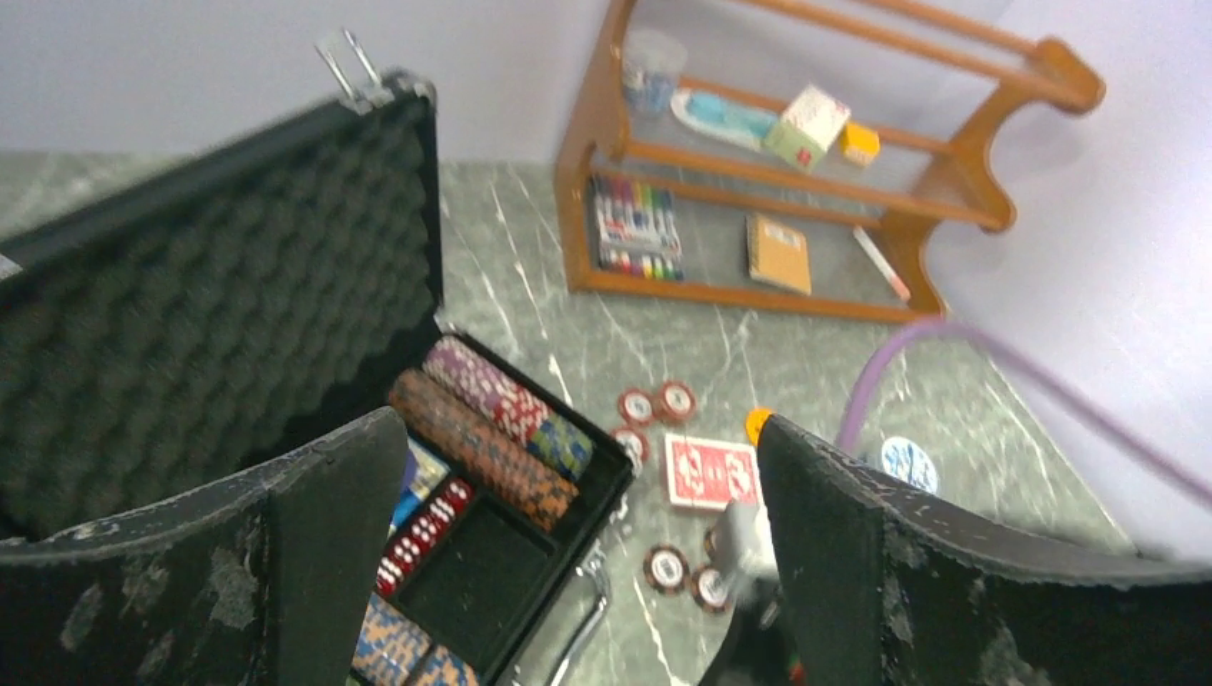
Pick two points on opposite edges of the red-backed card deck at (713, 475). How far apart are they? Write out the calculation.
Actual span ≈ 6.4 cm
Opposite edges: (713, 440), (713, 510)
Span in the image = 510 - 440 = 70 px
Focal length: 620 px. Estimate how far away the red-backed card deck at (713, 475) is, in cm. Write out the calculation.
Depth = focal length * actual span / span in the image = 620 * 6.4 / 70 = 56.7 cm
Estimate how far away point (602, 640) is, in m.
0.452
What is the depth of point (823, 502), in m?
0.102
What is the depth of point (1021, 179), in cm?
80.5
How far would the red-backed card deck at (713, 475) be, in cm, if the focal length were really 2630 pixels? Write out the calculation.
Depth = focal length * actual span / span in the image = 2630 * 6.4 / 70 = 240.5 cm
